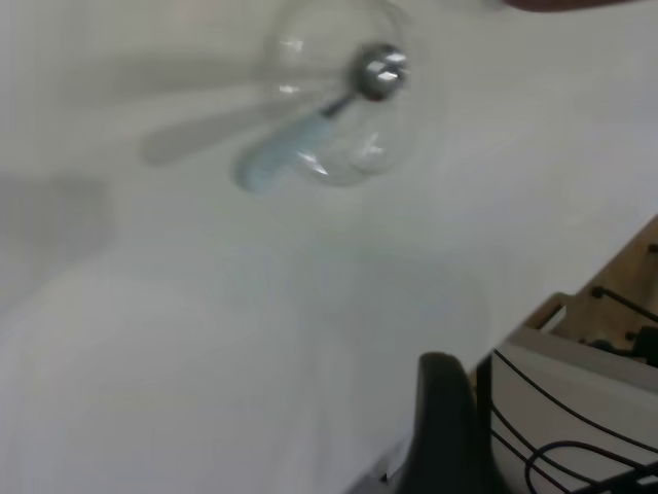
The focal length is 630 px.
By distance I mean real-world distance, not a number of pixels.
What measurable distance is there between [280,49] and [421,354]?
0.224m

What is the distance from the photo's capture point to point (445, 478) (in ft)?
0.273

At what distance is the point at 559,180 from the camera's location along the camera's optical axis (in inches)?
20.06

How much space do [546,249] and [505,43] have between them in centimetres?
18.9

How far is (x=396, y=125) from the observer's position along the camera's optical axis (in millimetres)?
336

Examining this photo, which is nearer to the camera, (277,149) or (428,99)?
(277,149)

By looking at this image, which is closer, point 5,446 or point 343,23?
point 5,446

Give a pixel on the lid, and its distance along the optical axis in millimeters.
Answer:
[338, 113], 301 millimeters

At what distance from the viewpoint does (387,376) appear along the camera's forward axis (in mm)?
388

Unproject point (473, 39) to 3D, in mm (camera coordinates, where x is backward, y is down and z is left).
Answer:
(-372, -126, -81)

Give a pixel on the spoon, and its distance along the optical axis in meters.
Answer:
(298, 139), 0.285 meters

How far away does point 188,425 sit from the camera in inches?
10.89

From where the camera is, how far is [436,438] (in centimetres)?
9.3

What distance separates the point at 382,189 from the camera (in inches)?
13.43

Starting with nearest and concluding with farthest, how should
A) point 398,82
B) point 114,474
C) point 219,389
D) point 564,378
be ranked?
point 114,474 → point 219,389 → point 398,82 → point 564,378

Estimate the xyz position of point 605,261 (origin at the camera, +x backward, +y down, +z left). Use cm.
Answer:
(-63.9, 0.8, -27.1)

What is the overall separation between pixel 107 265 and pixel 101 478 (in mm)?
86

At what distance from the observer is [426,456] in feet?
0.290

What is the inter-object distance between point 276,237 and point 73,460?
0.401ft
